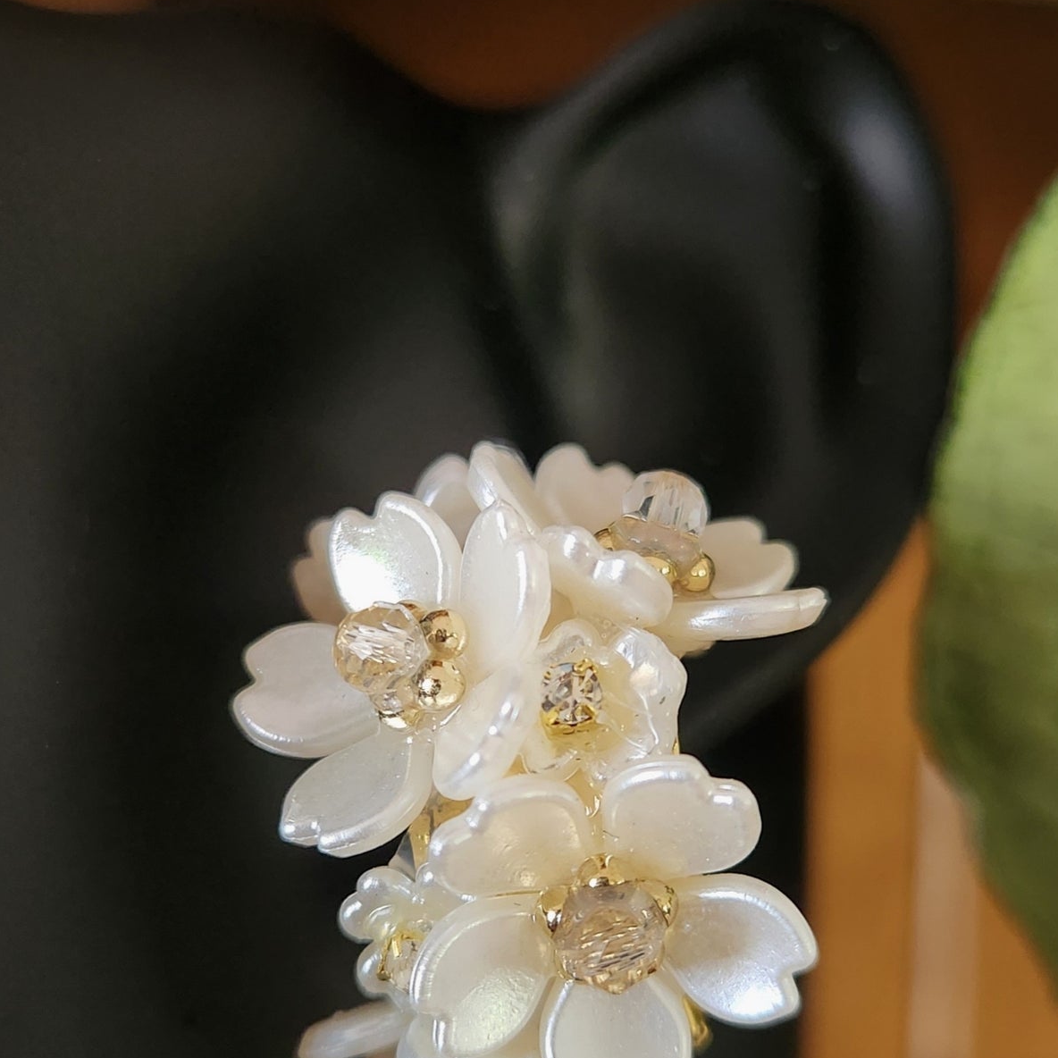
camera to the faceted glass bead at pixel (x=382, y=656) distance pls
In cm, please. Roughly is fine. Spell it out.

Ten centimetres.

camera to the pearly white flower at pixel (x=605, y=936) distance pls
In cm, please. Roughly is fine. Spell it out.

Ten centimetres.

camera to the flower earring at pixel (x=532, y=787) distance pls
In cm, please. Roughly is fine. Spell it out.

Ten centimetres.

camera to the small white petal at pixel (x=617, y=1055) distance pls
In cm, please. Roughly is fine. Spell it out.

Ten centimetres.

